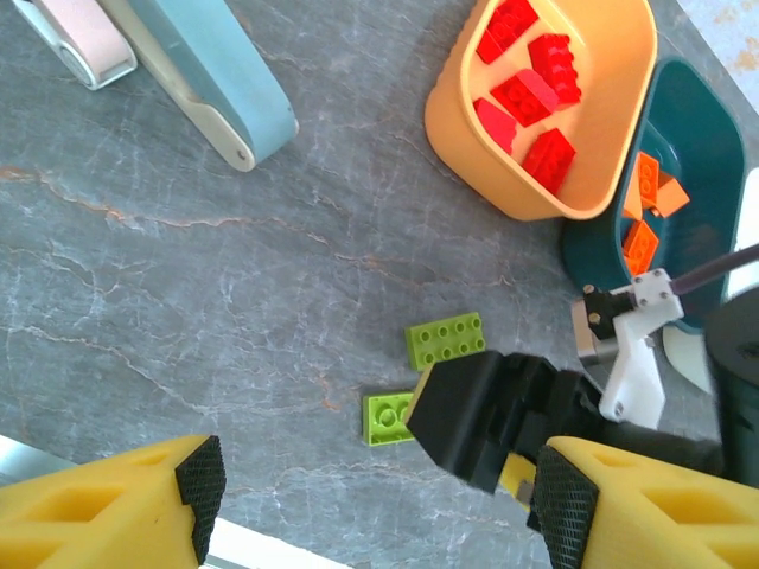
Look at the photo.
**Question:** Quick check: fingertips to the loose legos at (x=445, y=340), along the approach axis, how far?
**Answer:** About 8.8 in.

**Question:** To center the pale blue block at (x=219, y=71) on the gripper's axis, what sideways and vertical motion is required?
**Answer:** You'd move 3.3 in left and 2.6 in up.

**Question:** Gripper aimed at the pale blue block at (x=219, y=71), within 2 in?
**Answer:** No.

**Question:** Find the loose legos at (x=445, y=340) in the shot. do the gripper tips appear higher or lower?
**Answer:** In the shot, the gripper tips appear lower than the loose legos at (x=445, y=340).

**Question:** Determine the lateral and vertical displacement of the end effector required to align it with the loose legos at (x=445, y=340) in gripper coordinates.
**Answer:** Shift 1.9 in right and 4.5 in down.

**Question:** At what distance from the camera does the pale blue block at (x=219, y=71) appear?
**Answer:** I'd say 9.4 in.

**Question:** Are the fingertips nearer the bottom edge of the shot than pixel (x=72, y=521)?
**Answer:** No.

